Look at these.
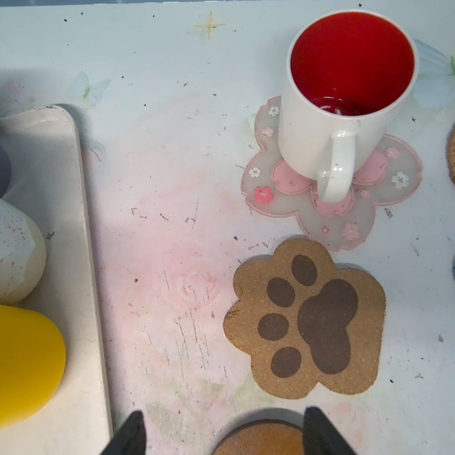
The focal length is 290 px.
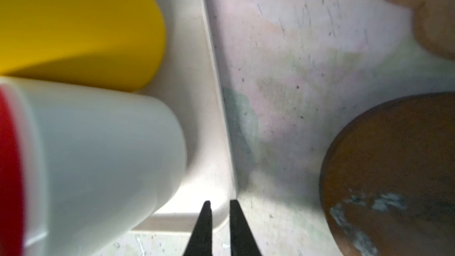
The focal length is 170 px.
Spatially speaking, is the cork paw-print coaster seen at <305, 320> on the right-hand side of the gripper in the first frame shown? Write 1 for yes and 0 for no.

1

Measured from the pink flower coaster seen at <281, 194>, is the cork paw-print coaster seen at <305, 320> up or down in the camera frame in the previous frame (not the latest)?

down

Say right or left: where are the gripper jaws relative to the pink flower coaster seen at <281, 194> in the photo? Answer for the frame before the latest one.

left

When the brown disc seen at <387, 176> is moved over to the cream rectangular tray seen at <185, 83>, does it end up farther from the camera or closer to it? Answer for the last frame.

farther

